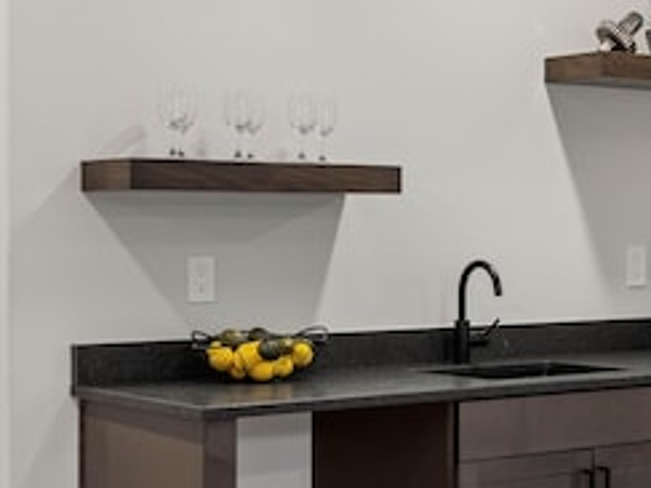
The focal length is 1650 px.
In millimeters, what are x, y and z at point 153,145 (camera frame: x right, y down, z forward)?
(-430, -247, 4160)

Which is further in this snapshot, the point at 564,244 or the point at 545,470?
the point at 564,244

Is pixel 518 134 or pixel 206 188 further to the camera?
pixel 518 134

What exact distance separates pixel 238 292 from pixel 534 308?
103 cm

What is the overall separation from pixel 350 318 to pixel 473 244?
48 cm

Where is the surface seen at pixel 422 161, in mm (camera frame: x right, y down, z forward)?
(274, -232, 4613)

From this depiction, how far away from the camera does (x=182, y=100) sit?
4051mm

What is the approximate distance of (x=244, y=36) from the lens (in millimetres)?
4297

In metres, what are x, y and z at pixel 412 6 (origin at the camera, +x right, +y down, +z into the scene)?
(0.24, -0.66, 4.59)

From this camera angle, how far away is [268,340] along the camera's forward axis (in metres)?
4.05

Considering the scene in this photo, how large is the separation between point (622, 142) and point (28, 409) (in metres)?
2.09

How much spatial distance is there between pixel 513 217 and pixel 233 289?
970 millimetres

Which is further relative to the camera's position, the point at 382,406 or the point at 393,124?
the point at 393,124

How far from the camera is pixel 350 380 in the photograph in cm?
411

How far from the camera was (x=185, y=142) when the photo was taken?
13.7ft

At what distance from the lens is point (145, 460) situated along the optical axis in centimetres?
375

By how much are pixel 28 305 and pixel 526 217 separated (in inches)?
62.1

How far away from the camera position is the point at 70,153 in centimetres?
404

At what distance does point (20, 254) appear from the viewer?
3956 mm

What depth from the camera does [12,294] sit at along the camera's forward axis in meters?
3.94

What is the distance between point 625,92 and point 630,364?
926mm
